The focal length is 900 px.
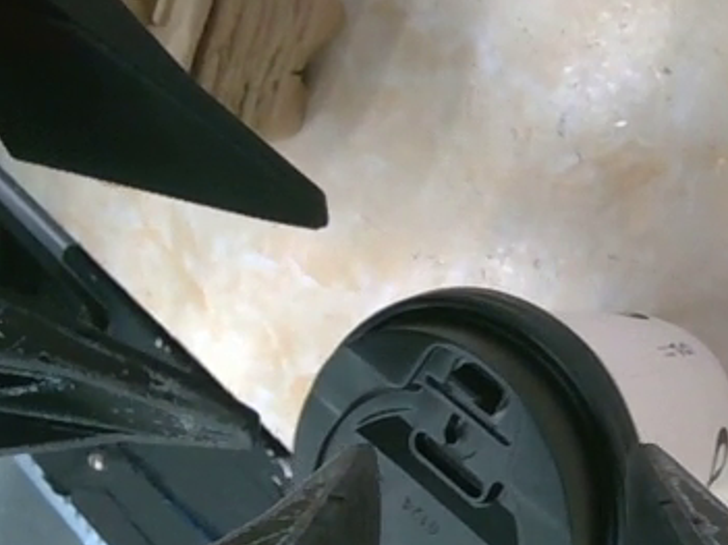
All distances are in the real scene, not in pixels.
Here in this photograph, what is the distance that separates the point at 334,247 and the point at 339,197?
0.78 inches

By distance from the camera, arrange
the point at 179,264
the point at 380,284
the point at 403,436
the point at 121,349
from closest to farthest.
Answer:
the point at 121,349 → the point at 403,436 → the point at 380,284 → the point at 179,264

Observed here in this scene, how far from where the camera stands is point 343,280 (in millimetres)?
365

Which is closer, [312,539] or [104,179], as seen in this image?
[312,539]

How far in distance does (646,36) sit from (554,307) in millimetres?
93

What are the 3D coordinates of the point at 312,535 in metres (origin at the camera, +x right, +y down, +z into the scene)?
(-0.006, 0.030, 0.101)

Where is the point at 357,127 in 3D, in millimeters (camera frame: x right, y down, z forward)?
(-1, -55, 356)

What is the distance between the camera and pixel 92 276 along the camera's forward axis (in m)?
0.476

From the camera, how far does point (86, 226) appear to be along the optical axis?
476 millimetres

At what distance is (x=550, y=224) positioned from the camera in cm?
30.2

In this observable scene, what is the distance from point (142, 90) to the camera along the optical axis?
190mm

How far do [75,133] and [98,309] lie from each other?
27.4 cm

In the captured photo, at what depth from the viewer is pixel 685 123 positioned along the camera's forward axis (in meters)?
0.269

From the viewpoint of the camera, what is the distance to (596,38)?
288 mm

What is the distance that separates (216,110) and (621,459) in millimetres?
110

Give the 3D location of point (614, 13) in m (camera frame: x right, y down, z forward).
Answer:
(0.080, -0.083, 0.283)

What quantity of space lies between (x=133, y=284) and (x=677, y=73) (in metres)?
0.284

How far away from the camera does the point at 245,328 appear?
40.4 centimetres

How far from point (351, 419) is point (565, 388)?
5.2 cm

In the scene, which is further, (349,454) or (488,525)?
(488,525)

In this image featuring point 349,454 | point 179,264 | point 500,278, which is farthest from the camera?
point 179,264

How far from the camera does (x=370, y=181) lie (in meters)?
0.354

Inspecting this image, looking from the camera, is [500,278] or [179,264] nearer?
[500,278]
